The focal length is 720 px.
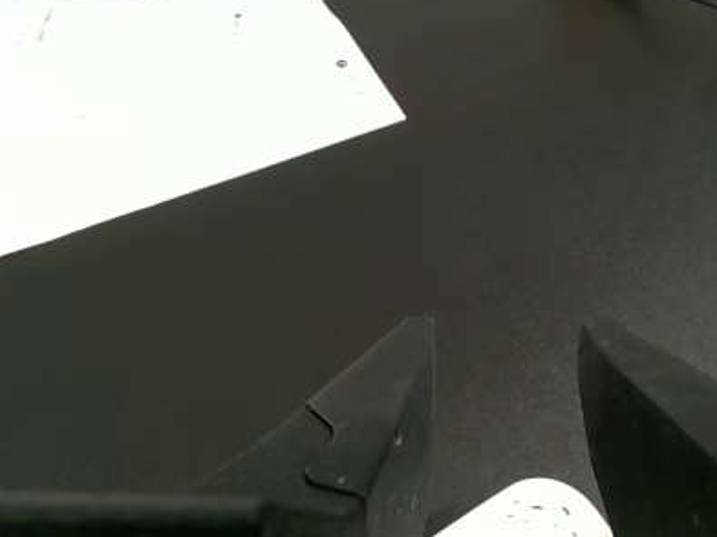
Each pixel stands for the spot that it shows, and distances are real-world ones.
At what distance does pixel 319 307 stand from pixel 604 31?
0.350m

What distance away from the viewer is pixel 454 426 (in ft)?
1.290

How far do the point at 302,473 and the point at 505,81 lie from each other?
0.519 m

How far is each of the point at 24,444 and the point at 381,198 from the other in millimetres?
247

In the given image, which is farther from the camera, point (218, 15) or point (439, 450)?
point (218, 15)

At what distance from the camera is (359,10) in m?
0.585

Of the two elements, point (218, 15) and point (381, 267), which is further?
point (218, 15)

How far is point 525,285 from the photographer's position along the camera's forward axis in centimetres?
44.1

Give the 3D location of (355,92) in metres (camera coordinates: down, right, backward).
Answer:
(-0.132, -0.002, -0.532)

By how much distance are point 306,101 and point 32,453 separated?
287 mm

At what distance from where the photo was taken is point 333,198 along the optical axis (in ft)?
1.573

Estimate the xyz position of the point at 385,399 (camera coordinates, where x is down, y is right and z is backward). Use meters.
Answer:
(0.014, 0.003, -0.076)

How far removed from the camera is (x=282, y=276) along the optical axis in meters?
0.447

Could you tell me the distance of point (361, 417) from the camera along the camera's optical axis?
73 mm

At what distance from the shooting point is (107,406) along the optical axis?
402 millimetres

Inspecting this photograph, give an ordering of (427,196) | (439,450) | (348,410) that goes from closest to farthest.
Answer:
(348,410) → (439,450) → (427,196)

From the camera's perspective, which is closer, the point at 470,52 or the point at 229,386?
the point at 229,386

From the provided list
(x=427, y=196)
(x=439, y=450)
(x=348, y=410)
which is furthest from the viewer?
(x=427, y=196)

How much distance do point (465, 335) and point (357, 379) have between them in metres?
0.347

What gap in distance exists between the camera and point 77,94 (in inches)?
20.82

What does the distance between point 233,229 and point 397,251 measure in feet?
0.346

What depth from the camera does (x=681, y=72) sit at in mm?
549

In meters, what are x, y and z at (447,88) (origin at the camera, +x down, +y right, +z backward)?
(-0.138, 0.068, -0.536)
